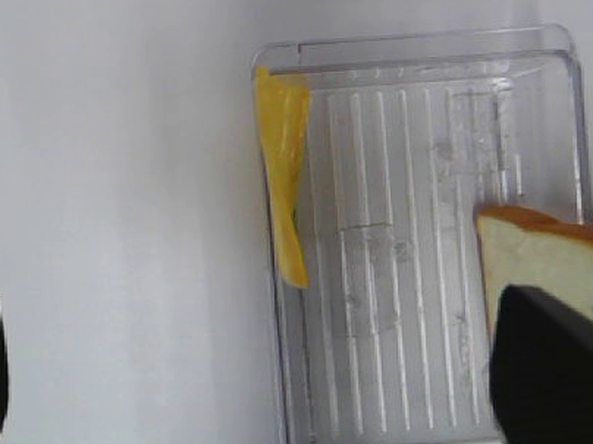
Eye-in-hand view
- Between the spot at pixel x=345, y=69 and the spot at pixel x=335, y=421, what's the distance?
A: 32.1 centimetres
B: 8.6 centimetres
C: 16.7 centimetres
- C
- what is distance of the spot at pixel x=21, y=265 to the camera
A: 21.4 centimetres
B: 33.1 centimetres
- B
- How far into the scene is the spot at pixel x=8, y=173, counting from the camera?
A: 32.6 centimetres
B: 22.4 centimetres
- A
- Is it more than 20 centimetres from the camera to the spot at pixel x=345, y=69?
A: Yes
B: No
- A
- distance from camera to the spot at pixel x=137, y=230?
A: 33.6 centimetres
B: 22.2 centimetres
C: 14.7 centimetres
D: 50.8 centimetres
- A
